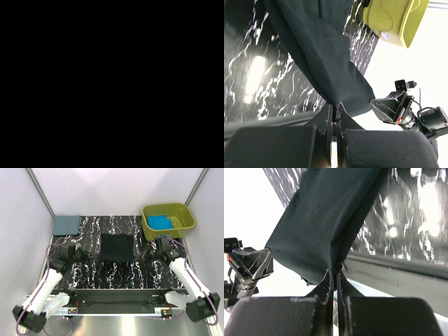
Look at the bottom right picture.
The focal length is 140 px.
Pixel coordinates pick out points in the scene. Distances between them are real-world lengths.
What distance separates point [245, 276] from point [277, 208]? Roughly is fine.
0.54 m
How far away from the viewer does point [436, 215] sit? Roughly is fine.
0.22 m
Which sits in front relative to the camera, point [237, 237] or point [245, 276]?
point [245, 276]
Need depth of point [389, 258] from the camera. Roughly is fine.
0.36 m
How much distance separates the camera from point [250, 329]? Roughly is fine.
0.03 m
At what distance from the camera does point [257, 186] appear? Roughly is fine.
0.69 m
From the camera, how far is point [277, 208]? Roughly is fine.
0.76 m
